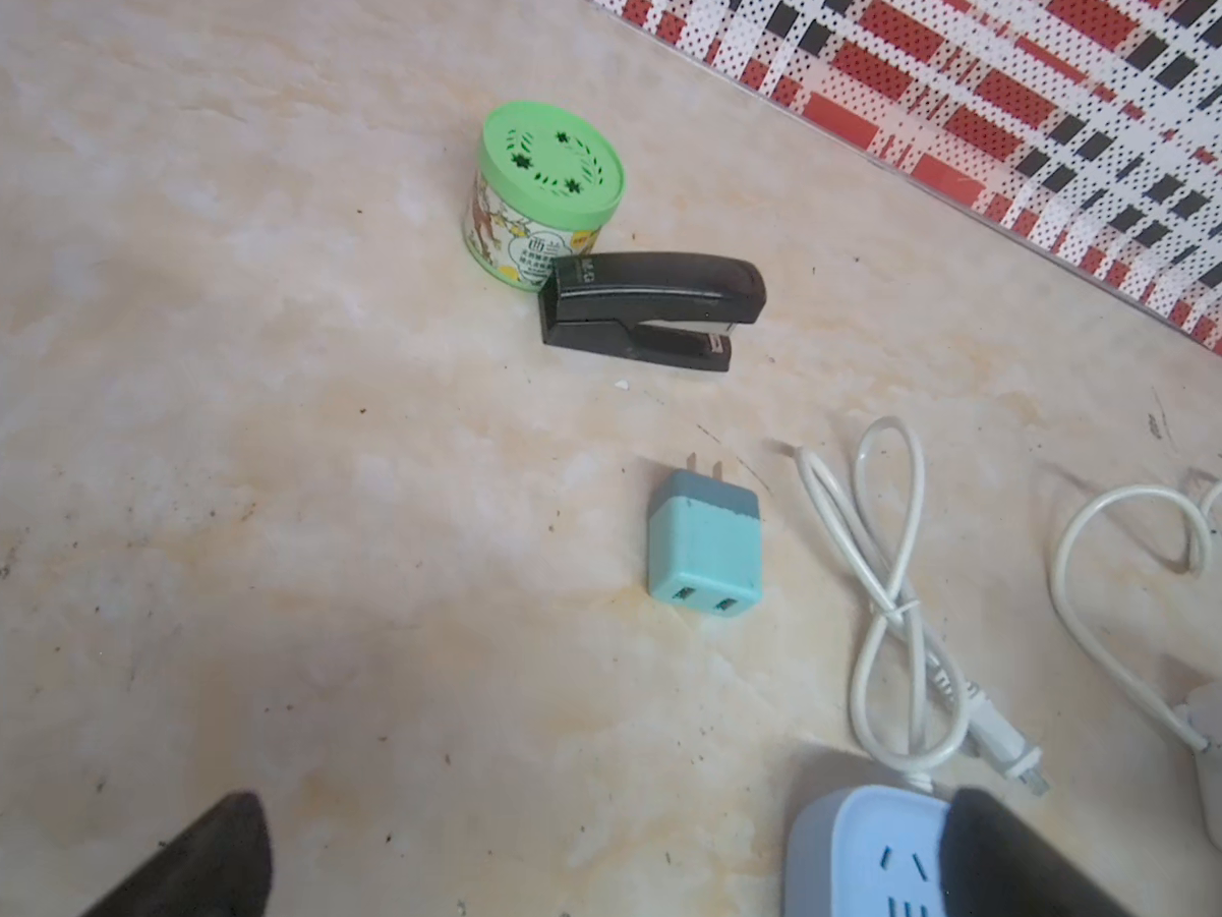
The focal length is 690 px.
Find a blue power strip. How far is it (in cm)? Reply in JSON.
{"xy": [871, 905], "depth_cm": 21.6}
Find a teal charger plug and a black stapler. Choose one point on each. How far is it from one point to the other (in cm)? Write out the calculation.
Teal charger plug: pixel (703, 543), depth ≈ 26.7 cm
Black stapler: pixel (647, 294), depth ≈ 30.9 cm
Gap in the image plane ≈ 10.1 cm
Depth gap = 30.9 − 26.7 = 4.2 cm
Straight-line distance = √(gap in the image plane² + depth gap²) = √(10.1² + 4.2²) = 10.9 cm
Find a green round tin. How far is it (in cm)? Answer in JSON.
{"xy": [550, 172], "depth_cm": 30.7}
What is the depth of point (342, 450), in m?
0.257
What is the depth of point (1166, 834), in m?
0.317
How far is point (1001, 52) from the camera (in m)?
0.543
